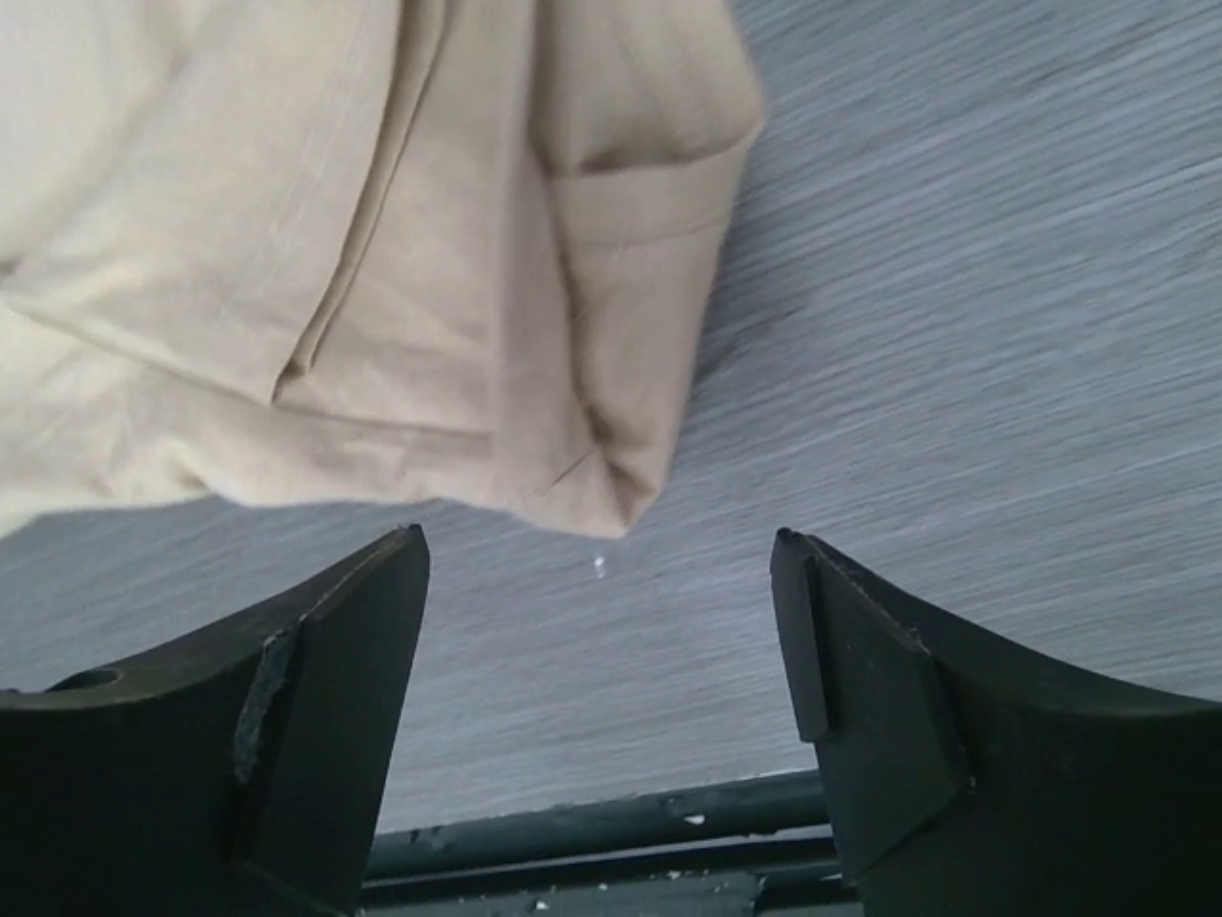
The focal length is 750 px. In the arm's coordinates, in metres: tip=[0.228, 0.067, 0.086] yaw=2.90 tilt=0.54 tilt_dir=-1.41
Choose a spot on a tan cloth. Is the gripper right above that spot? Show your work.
Tan cloth: pixel (388, 256)
Spot straight below the gripper: (654, 442)
Offset right in the image ≈ -0.077 m
Offset up in the image ≈ 0.046 m
Image right, in the arm's axes = (cos(yaw), sin(yaw)) = (cos(2.90), sin(2.90)) = (-0.971, 0.239)
Image up, in the arm's axes = (-sin(yaw), cos(yaw)) = (-0.239, -0.971)
Move = offset right * image right + offset up * image up = -0.077 * (-0.971, 0.239) + 0.046 * (-0.239, -0.971) = (0.064, -0.063) m
Goal = tip + move = (0.228, 0.067) + (0.064, -0.063) = (0.292, 0.004) m
Distance to move = sqrt(0.064^2 + (-0.063)^2) = 0.090 m
Lined up (within 0.02 m)? 0.090 >= 0.02, so no
